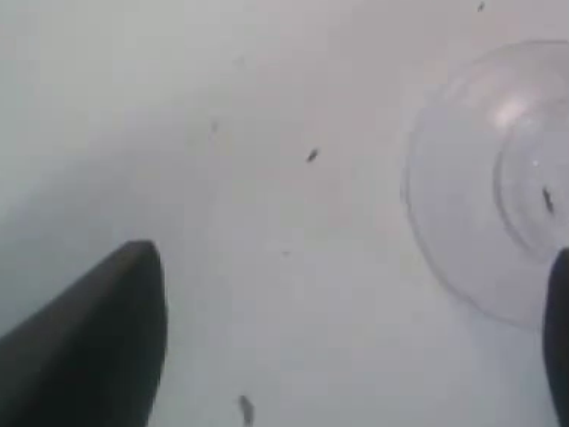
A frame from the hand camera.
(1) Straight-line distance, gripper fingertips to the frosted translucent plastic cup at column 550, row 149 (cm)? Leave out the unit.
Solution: 14
